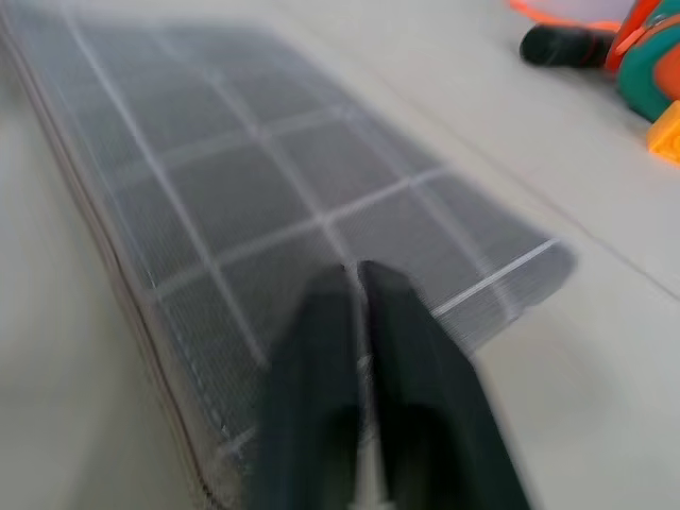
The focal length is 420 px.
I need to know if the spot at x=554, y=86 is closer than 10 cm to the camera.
No.
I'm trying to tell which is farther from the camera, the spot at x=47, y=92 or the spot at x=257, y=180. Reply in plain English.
I'd go with the spot at x=47, y=92.
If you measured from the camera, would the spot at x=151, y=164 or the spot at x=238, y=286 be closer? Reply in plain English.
The spot at x=238, y=286, by the look of it.
